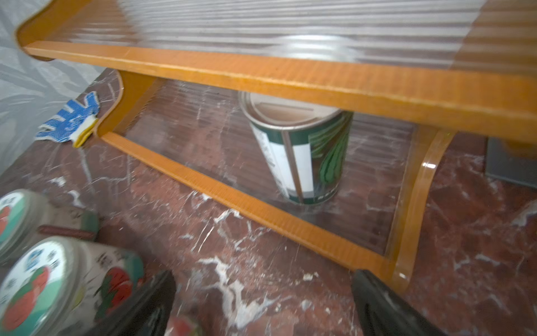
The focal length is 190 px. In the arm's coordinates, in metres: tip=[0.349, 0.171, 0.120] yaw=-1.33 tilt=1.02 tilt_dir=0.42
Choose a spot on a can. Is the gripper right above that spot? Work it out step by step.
Can: at (301, 132)
Where the gripper would land: (293, 282)
Offset right in the image: about 0.026 m
Offset up in the image: about 0.066 m
Image right, in the arm's axes = (cos(yaw), sin(yaw)) = (cos(-1.33), sin(-1.33)) = (0.238, -0.971)
Image up, in the arm's axes = (-sin(yaw), cos(yaw)) = (0.971, 0.238)
Move = offset right * image right + offset up * image up = 0.026 * (0.238, -0.971) + 0.066 * (0.971, 0.238) = (0.070, -0.010) m
New position = tip + move = (0.349, 0.171) + (0.070, -0.010) = (0.419, 0.161) m
Length of the move = sqrt(0.070^2 + (-0.010)^2) = 0.071 m
Lined up (within 0.02 m)? 0.071 >= 0.02, so no
